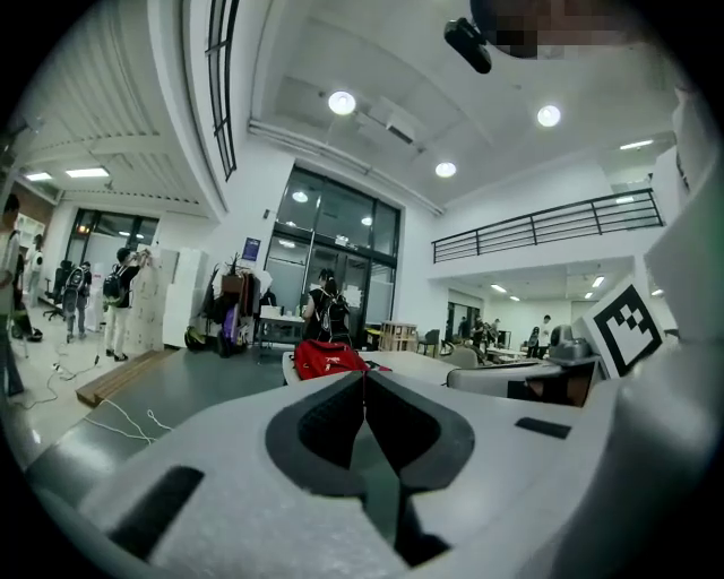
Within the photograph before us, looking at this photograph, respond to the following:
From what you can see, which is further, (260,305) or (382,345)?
(382,345)

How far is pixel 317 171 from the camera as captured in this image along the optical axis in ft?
12.11

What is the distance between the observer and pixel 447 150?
3.10 meters

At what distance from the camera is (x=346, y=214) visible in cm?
419.6

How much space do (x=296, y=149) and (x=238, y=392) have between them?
188.69 inches

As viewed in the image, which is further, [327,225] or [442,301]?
[442,301]

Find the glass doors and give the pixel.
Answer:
(355,281)

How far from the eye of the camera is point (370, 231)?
4.54 metres

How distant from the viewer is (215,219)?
7.909 feet

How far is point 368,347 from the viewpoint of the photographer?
4.11m

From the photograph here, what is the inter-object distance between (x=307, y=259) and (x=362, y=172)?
8.897 ft

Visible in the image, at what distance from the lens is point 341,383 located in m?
0.09

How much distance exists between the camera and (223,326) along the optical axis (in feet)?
7.33

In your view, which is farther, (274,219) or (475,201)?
(475,201)

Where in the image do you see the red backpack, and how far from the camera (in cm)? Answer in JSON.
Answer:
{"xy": [329, 360], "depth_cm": 79.8}

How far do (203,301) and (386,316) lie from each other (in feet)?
13.47

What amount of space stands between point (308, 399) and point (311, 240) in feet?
12.90

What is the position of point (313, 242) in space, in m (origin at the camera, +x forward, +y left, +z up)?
(3.735, 1.076, 1.049)

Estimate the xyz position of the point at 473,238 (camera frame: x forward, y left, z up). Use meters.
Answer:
(4.048, -3.038, 1.374)
